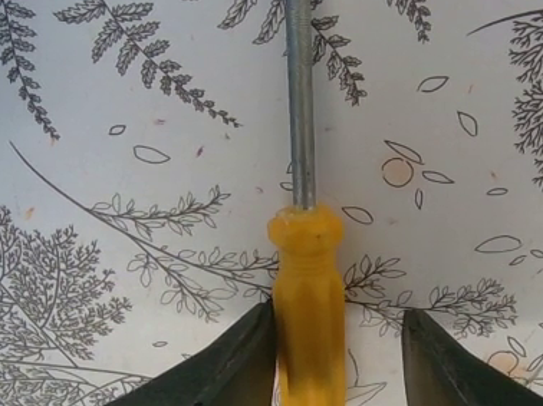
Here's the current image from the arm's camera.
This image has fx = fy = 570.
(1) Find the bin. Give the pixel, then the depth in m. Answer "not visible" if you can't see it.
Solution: not visible
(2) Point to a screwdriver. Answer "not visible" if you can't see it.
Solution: x=309, y=352
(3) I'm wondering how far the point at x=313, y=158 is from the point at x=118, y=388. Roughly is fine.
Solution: 0.09 meters
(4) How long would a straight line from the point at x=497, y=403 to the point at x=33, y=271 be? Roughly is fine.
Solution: 0.12 meters
